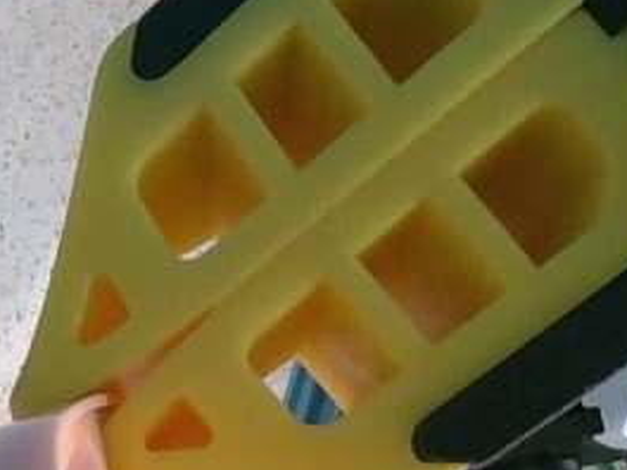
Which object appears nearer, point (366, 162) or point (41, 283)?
point (366, 162)

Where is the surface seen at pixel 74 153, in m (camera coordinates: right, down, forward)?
(-0.106, -0.036, 0.412)

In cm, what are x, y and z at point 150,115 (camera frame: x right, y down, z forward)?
(-1.5, -1.1, 8.5)

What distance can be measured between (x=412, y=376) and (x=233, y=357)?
0.051 feet

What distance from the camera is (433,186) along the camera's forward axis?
7.9 cm

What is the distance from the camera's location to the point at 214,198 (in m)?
0.093

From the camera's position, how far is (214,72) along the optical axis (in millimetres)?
84

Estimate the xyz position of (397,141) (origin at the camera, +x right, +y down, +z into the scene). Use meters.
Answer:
(0.007, -0.008, 0.079)

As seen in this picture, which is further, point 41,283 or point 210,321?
point 41,283

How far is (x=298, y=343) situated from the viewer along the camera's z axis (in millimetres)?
88

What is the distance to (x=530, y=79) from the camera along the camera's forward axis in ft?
0.259

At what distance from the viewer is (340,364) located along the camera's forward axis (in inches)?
3.49

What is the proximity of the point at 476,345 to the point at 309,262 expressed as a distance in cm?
1.6

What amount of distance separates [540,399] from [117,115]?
0.148 feet

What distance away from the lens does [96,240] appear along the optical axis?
8.5 cm

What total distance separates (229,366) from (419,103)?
2.8cm

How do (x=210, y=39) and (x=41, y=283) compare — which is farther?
(x=41, y=283)

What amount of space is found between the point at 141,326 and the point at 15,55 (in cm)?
34.9

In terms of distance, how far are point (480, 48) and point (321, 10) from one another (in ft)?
0.047

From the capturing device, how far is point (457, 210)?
3.08 inches

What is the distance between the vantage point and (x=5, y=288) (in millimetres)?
358
